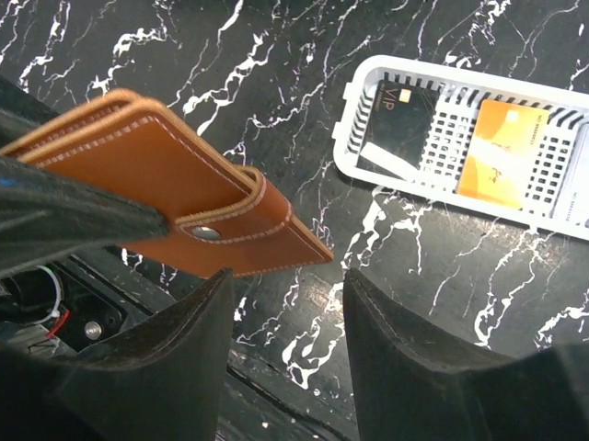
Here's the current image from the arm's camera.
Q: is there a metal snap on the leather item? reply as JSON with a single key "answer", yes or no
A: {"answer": "yes"}
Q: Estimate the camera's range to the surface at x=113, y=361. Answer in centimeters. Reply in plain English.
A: The distance from the camera to the surface at x=113, y=361 is 6.3 cm.
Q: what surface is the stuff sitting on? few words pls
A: black marble-look surface with white veins
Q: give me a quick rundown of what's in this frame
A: A dark gripper on the left is holding a brown leather item with pale stitching and a metal snap. At upper right there's a white slotted plastic basket with a black card, an orange card and part of another pale item in it. Two black fingertips stick up from the bottom edge, and some cables and hardware show at lower left.
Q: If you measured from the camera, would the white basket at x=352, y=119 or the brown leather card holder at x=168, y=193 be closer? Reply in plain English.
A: Depth-wise, of the white basket at x=352, y=119 and the brown leather card holder at x=168, y=193, the nearer is the brown leather card holder.
